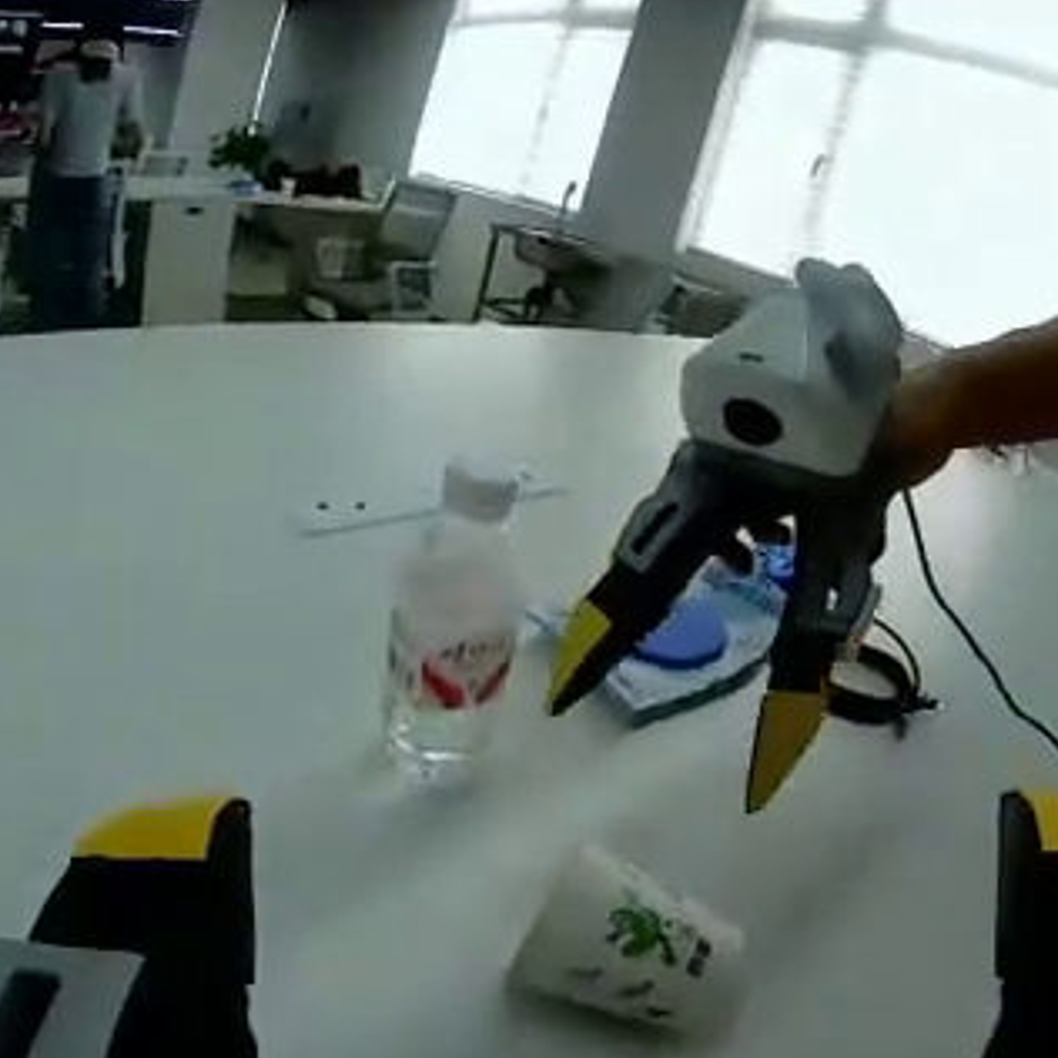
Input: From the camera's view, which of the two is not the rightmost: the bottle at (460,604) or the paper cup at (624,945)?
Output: the bottle
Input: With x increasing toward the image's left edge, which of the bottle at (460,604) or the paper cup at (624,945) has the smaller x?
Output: the paper cup
